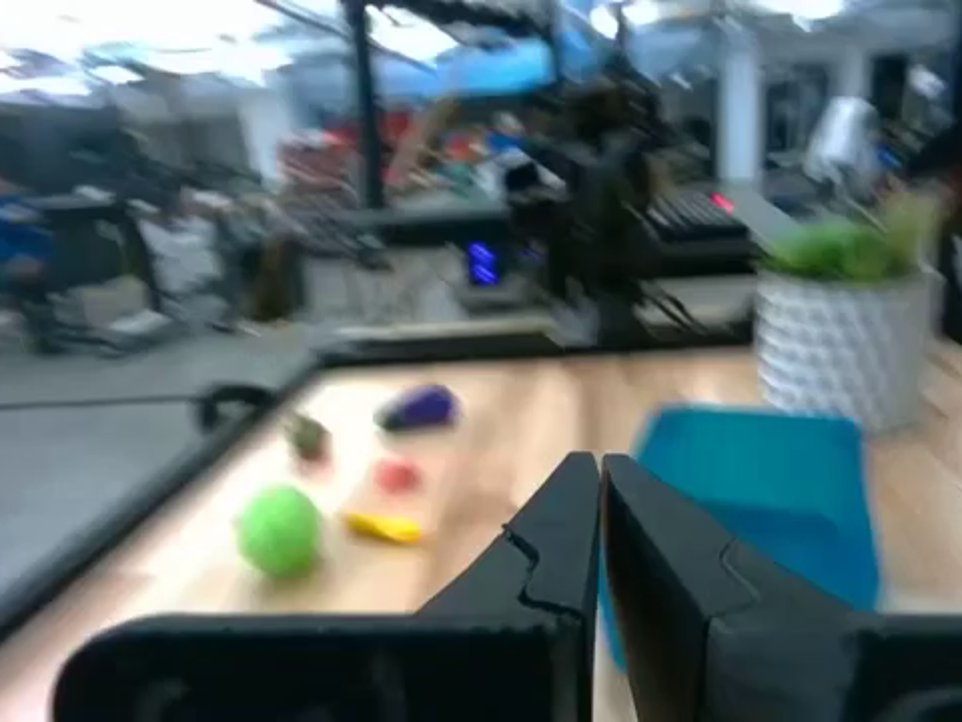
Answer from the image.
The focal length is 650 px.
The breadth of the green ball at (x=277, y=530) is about 4.8 centimeters.
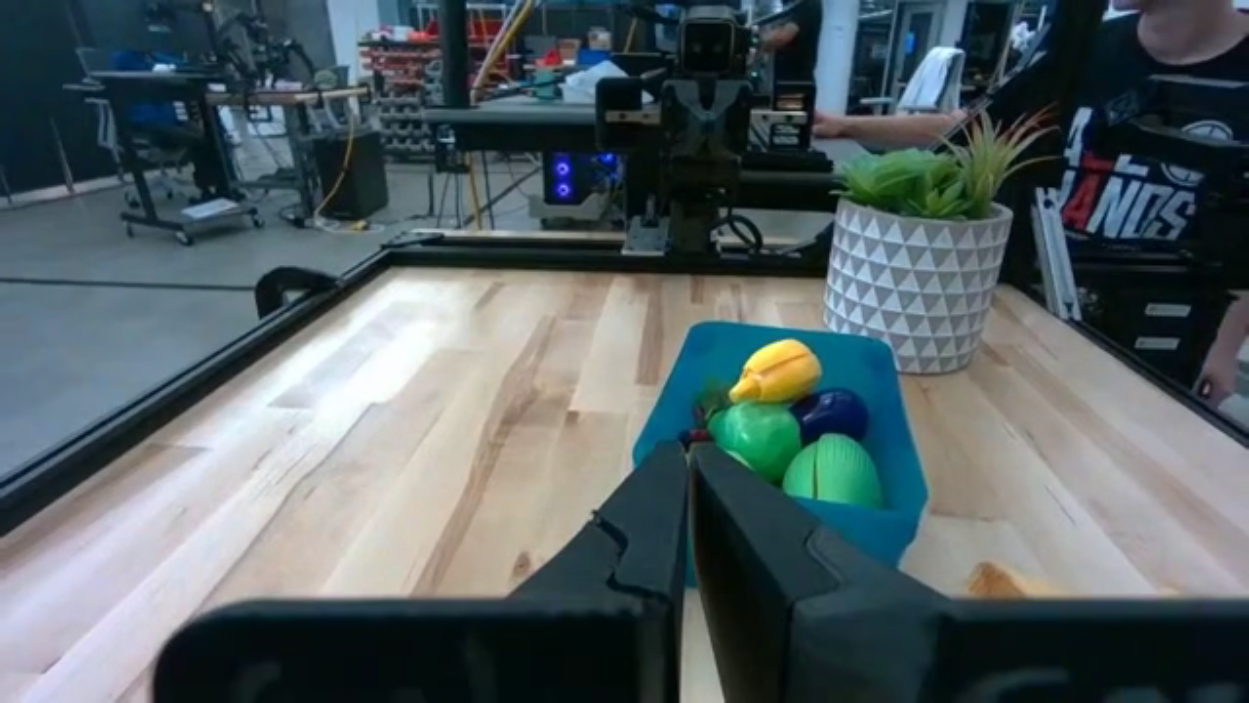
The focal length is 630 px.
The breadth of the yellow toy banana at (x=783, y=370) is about 4.6 centimeters.
